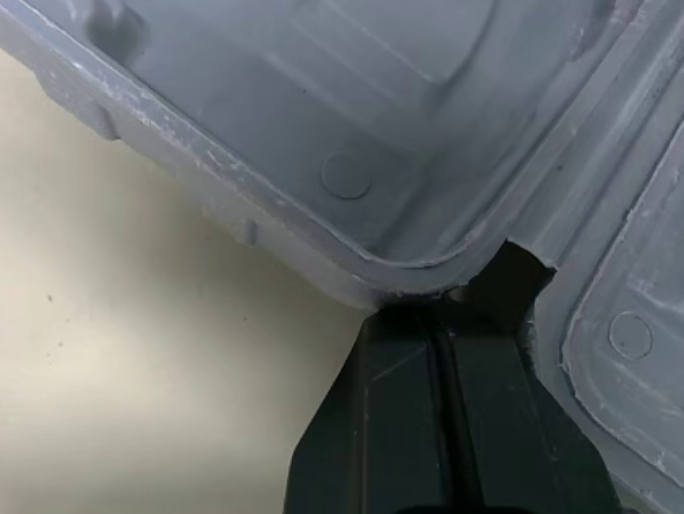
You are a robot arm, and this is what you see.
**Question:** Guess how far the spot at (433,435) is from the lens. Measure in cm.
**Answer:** Around 6.2 centimeters.

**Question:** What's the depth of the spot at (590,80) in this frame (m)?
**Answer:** The camera is 0.103 meters from the spot at (590,80).

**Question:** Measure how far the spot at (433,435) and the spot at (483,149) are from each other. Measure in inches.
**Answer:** Close to 2.3 inches.

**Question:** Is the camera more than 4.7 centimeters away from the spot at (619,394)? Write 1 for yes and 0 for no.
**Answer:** 1

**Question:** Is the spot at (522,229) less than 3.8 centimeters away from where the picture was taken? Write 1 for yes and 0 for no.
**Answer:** 0

